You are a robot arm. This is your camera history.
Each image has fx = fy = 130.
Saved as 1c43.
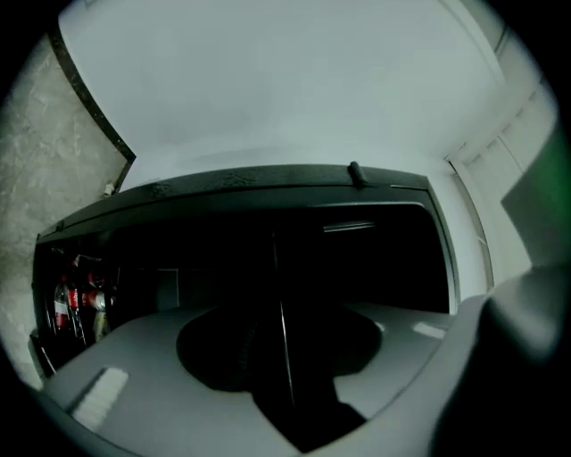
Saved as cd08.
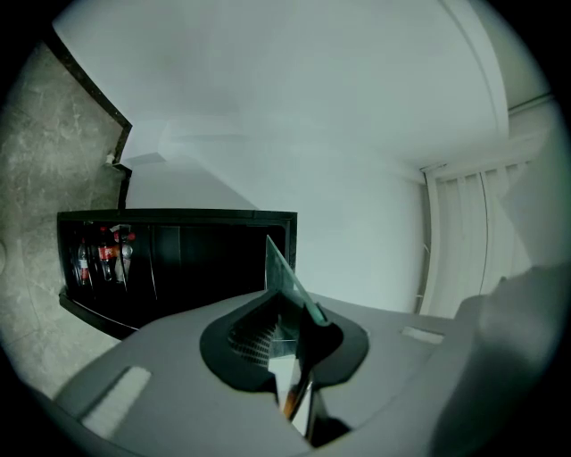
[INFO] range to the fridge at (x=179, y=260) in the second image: 54.3 centimetres
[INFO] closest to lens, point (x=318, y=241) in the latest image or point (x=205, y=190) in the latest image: Point (x=205, y=190) in the latest image
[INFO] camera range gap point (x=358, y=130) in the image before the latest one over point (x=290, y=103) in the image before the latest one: 12.3 centimetres
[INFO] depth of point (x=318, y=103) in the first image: 49.0 centimetres
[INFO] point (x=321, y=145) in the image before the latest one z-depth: 62.7 centimetres
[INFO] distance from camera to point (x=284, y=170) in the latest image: 75.1 centimetres
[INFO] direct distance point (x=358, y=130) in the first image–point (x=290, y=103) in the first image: 40.6 centimetres
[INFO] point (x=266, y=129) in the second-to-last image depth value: 56.6 centimetres
